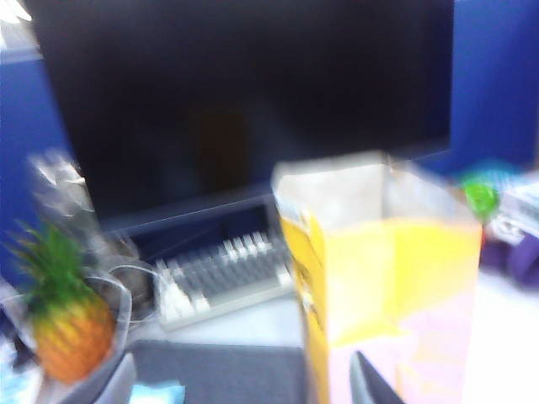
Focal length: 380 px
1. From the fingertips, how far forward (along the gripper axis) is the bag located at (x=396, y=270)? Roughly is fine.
Around 5 inches
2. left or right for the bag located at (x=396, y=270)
Right
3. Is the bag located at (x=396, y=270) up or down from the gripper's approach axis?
Down
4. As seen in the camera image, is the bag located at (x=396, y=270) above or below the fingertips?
Above
